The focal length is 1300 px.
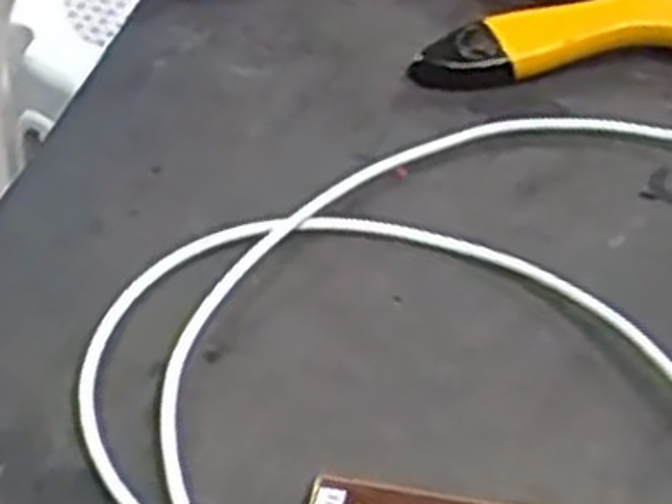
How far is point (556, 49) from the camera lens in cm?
53.2

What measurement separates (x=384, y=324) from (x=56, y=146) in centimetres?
17.1

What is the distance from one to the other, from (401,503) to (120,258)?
15.0 centimetres

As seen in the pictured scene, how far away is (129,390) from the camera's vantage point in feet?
1.34

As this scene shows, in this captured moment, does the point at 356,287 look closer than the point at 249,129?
Yes

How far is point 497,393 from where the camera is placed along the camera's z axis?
40.5 centimetres

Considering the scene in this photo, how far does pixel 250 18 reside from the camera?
588 millimetres

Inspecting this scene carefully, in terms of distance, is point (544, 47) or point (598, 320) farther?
point (544, 47)

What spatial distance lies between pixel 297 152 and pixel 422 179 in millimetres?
49

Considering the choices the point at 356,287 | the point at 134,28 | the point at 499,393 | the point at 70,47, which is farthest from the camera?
the point at 70,47

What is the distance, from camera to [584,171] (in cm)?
49.9

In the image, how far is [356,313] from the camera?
43.7 centimetres

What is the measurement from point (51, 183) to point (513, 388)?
0.20 meters

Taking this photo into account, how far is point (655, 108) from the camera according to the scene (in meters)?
0.53

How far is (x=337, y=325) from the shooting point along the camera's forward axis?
433mm

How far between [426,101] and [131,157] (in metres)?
0.12

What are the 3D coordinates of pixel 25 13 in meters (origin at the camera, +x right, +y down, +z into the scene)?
(-0.288, -0.221, 1.213)

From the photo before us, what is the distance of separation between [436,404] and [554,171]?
13.4 cm

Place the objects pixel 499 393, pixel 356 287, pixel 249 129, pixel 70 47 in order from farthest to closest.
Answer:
pixel 70 47 → pixel 249 129 → pixel 356 287 → pixel 499 393

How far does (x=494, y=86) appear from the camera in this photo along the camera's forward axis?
1.759 ft

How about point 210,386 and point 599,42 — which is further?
point 599,42

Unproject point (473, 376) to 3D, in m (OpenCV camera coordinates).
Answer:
(0.044, 0.040, 0.413)

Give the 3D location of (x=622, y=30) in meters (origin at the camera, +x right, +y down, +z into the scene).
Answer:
(0.119, -0.092, 0.540)
